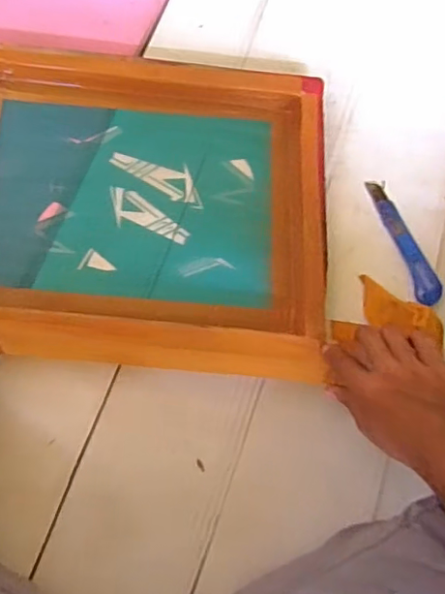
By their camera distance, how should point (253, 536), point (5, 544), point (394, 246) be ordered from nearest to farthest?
point (5, 544)
point (253, 536)
point (394, 246)

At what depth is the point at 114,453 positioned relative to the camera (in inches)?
24.69

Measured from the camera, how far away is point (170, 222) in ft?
2.183

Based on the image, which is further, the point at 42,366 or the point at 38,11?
the point at 38,11

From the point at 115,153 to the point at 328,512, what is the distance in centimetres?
47.0

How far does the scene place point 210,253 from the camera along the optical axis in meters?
0.673

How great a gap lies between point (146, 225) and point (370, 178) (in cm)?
28.9

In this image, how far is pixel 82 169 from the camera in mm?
658

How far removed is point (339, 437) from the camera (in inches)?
25.80

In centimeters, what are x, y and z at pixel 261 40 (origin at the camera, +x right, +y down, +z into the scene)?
(5.3, -34.9, 72.7)

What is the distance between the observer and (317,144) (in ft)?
2.224

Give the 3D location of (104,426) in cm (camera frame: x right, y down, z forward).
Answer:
(-13.4, 14.1, 62.8)

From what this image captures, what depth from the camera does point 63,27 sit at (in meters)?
0.691

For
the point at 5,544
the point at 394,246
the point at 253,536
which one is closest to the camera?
the point at 5,544

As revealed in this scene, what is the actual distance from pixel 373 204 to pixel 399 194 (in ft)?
0.122

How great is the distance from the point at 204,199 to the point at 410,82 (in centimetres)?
32.3

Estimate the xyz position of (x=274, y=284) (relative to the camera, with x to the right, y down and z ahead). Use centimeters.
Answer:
(5.7, -1.8, 66.6)

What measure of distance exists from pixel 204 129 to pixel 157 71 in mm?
96

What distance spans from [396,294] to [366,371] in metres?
0.153

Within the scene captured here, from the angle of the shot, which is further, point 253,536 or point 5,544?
point 253,536

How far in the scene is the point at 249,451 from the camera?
2.119ft

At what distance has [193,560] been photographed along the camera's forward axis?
2.035 feet

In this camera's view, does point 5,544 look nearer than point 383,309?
Yes
